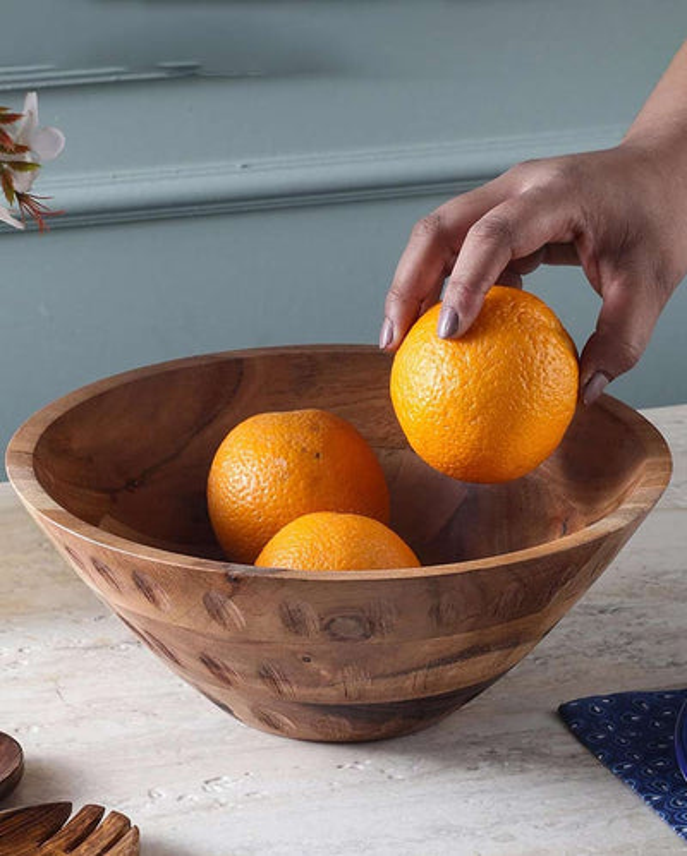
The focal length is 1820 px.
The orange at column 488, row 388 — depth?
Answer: 76.0cm
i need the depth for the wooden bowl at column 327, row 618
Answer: 67.9cm
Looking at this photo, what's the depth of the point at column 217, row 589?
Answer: 67.9cm
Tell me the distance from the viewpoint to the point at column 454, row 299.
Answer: 76.7cm
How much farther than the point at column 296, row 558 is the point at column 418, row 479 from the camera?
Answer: 18.1cm
